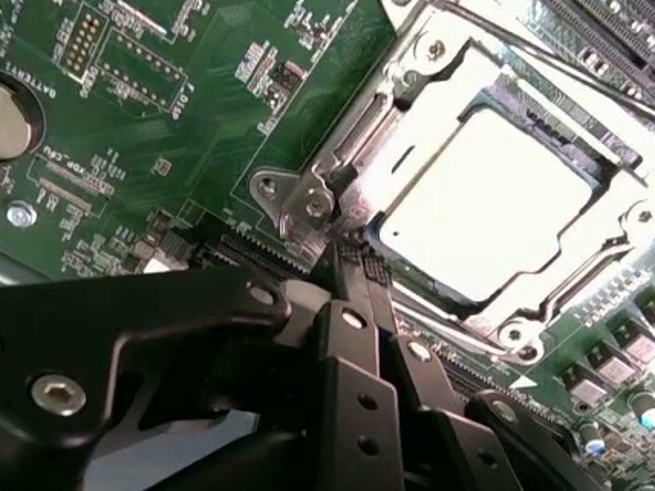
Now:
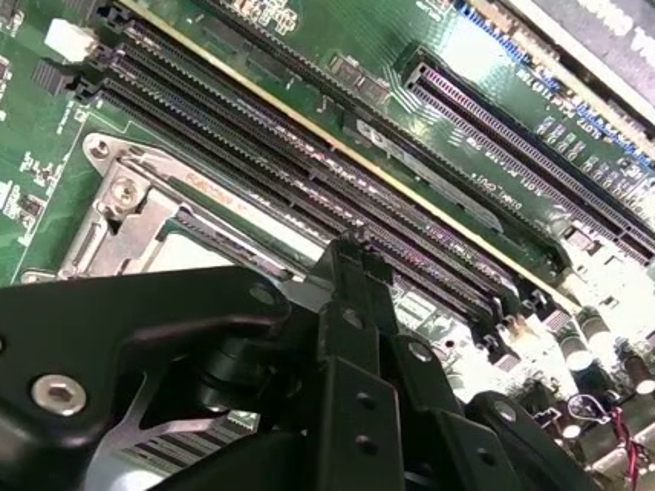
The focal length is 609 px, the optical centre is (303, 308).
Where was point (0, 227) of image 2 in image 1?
[238, 108]
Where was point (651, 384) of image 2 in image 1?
out of view
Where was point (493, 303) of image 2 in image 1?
out of view
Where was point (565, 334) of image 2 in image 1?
out of view
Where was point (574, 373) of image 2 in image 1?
out of view
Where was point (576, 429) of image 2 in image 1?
out of view
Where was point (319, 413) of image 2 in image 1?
on the gripper
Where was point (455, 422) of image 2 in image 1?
on the gripper
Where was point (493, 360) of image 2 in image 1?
out of view
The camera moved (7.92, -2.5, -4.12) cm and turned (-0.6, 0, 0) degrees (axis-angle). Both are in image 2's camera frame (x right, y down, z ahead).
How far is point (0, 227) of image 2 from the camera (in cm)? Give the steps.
Match in image 1: (238, 108)
Lens distortion: small
Corrected for the turn = (238, 108) rotated by (0.6, 0, 0) degrees = (238, 101)
Shift in x = 238 - 0 = 238 px
Pixels from centre = 238 - 303 = -65 px
Depth = (focal length * move right - pixels from centre * move ahead) / shift = (609 * 7.92 - (-65) * (-4.12)) / 238 = (4823.28 - 267.8) / 238 = 4555.48 / 238 = 19.1 cm
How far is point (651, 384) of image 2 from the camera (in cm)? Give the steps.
Match in image 1: out of view, so can't triangulate
Depth by eye ≈ 19.4 cm
